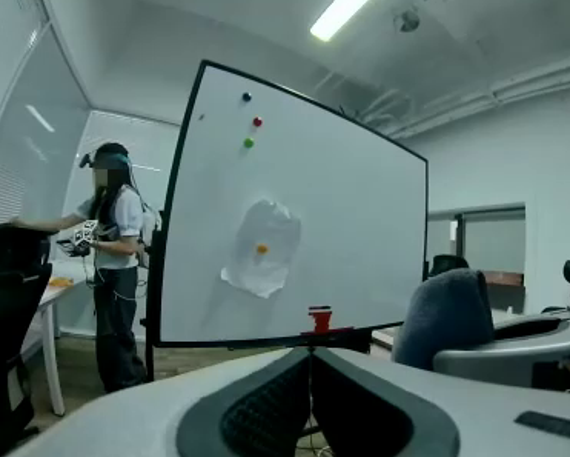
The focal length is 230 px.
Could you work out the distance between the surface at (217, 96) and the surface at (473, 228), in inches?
104.8 inches.
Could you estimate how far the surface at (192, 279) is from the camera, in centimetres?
63.0 centimetres.
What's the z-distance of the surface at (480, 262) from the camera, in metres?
1.938 metres.
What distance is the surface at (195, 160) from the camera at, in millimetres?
658 millimetres.
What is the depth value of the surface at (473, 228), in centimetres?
203.9 centimetres.
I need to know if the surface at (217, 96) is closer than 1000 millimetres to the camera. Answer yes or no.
Yes.
